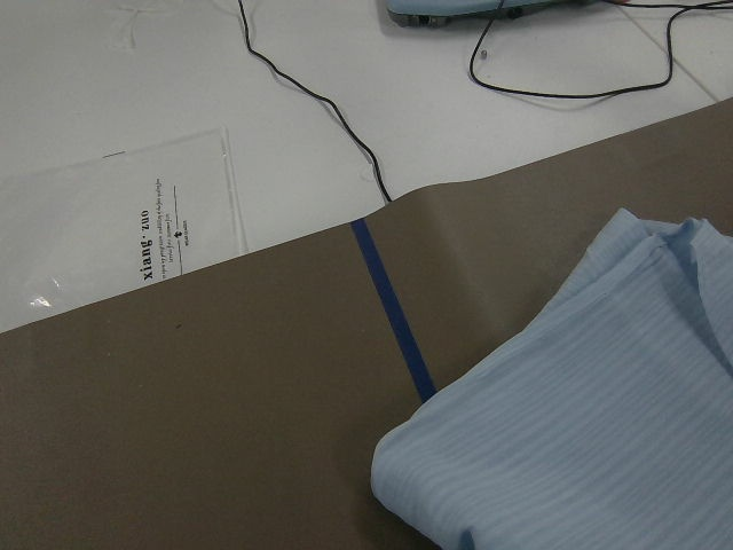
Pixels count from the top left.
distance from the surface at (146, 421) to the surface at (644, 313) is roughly twelve inches
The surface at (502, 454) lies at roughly eleven inches from the camera.
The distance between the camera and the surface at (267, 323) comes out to thirteen inches.
